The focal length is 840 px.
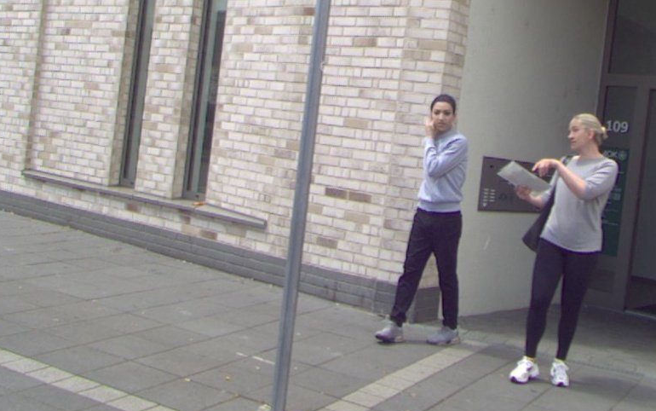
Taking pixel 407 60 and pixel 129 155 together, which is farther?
pixel 129 155

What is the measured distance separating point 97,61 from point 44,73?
102cm

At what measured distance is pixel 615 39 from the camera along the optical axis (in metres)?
8.82

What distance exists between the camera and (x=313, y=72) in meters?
7.36

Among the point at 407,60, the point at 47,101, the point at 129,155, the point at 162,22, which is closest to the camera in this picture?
the point at 407,60

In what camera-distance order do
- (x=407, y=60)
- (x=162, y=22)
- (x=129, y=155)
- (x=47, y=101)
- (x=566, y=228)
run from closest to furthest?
1. (x=566, y=228)
2. (x=407, y=60)
3. (x=162, y=22)
4. (x=129, y=155)
5. (x=47, y=101)

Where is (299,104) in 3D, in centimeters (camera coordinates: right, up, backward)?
(-26, 87, -745)

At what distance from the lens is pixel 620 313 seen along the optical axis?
8709mm

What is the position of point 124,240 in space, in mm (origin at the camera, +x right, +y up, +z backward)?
(-2122, -347, -8832)

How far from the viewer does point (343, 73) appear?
717 centimetres

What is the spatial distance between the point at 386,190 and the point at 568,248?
6.34 feet

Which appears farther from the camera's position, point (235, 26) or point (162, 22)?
point (162, 22)

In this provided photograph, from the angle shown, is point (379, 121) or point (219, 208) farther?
point (219, 208)

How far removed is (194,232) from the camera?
822cm

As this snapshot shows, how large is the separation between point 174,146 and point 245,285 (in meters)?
1.82

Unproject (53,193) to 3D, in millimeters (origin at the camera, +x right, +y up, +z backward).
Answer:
(-3136, 137, -9645)

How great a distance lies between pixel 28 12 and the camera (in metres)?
9.98

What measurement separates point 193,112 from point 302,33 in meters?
1.69

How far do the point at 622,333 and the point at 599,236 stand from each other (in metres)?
2.66

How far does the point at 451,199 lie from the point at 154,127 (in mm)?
3923

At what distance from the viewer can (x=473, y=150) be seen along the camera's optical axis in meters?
5.91

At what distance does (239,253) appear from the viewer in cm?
784

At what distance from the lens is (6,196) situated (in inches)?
401
